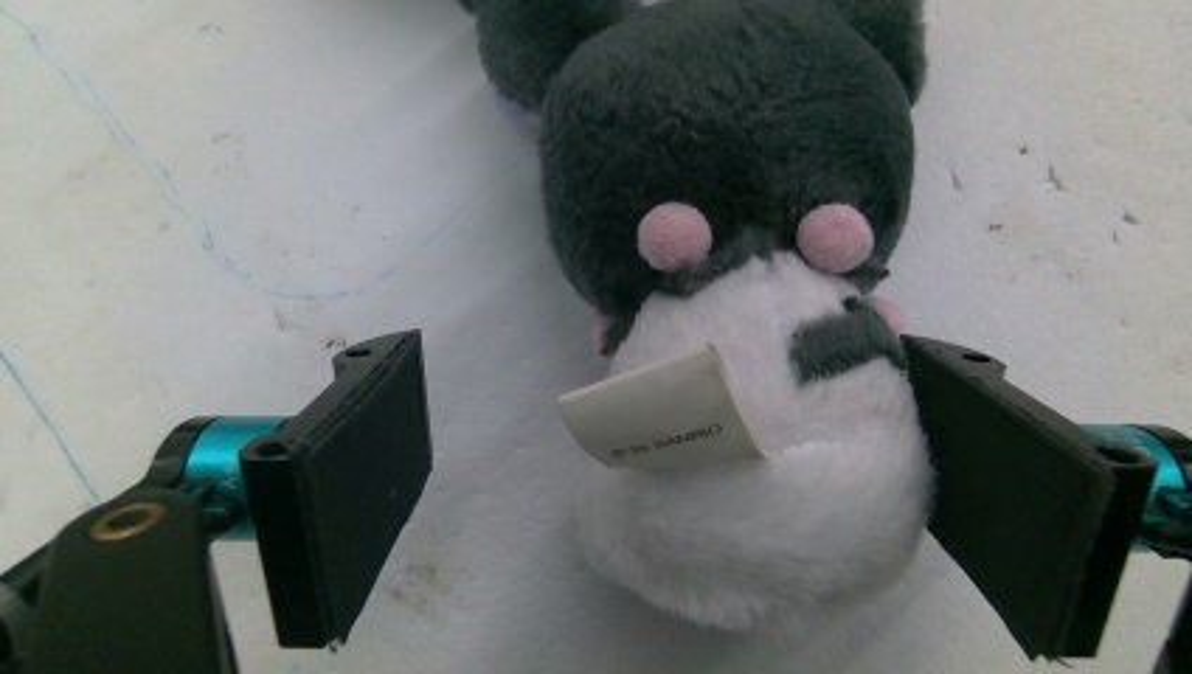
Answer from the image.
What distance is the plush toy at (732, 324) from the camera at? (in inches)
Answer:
Maybe 3.1in.
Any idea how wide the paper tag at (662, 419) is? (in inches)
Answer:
roughly 0.7in
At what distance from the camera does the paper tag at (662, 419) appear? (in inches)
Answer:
Its depth is about 2.6in.
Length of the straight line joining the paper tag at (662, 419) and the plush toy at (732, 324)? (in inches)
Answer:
Roughly 0.8in in a straight line.
